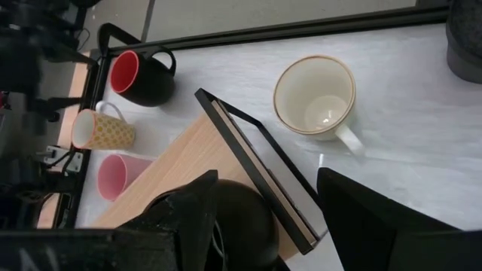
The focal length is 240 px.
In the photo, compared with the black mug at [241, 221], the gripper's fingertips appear higher.
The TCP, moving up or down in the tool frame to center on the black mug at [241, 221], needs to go 6 centimetres down.
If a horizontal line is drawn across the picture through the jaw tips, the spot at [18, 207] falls below it.
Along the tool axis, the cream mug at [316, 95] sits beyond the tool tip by 27 centimetres.
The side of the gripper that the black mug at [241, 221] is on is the left.
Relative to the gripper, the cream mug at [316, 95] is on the right.
